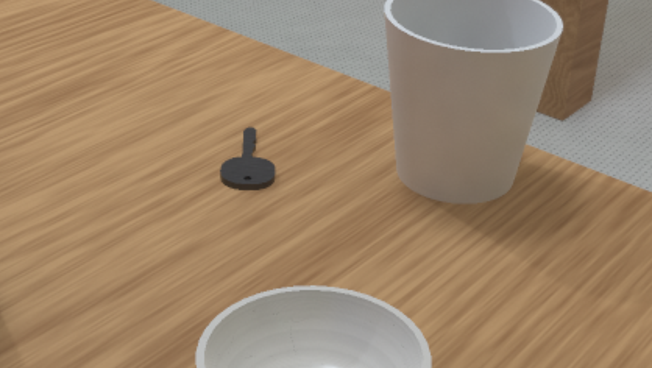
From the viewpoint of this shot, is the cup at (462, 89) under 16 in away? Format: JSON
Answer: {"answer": false}
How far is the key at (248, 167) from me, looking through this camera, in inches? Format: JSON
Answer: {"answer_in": 24.6}
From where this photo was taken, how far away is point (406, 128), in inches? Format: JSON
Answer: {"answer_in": 23.7}
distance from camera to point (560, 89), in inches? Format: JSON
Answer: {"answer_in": 85.4}
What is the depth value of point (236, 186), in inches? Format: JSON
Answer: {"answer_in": 24.1}
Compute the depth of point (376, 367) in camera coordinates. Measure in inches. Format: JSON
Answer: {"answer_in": 19.0}
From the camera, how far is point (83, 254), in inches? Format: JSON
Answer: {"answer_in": 22.0}
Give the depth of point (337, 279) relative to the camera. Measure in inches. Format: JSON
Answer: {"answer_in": 21.6}
